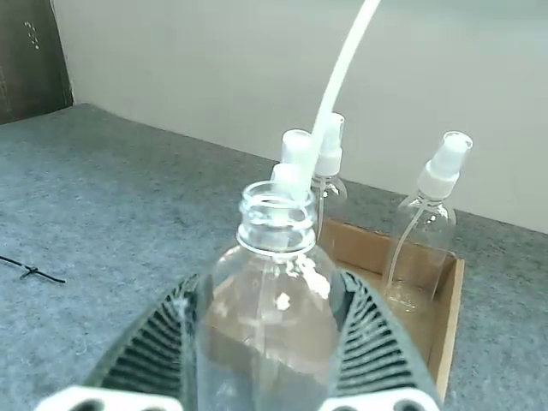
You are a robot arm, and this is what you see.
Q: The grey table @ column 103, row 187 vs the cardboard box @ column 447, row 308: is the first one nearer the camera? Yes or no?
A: No.
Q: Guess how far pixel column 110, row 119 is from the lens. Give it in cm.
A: Approximately 65.3 centimeters.
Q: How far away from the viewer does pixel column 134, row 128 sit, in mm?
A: Approximately 627 millimeters.
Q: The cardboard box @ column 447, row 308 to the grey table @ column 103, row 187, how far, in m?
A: Approximately 0.390 meters.
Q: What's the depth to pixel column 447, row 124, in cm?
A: Approximately 41.9 centimeters.
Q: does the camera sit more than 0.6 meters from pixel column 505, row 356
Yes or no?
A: No.
